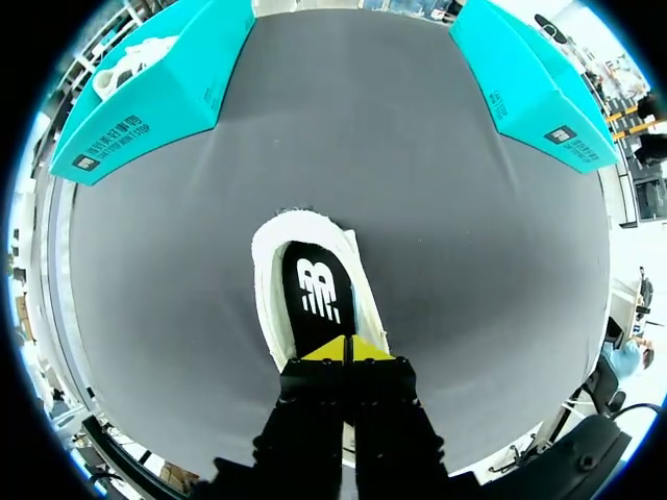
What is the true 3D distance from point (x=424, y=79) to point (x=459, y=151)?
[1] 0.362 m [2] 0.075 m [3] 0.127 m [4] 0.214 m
3
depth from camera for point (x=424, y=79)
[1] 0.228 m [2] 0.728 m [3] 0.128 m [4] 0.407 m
1
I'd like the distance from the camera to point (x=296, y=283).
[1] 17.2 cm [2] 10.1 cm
1
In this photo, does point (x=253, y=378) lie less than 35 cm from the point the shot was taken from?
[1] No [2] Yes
2
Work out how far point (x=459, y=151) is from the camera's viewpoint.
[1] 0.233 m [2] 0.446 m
1
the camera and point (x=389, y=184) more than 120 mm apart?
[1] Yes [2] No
1
